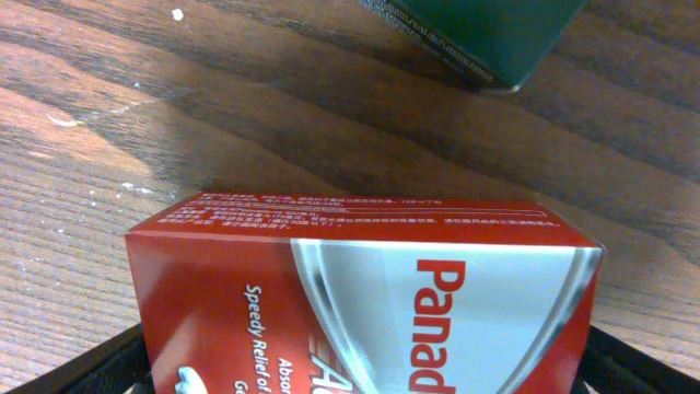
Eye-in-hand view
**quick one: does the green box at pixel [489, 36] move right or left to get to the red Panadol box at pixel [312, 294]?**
left

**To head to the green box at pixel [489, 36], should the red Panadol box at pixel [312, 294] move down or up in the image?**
up

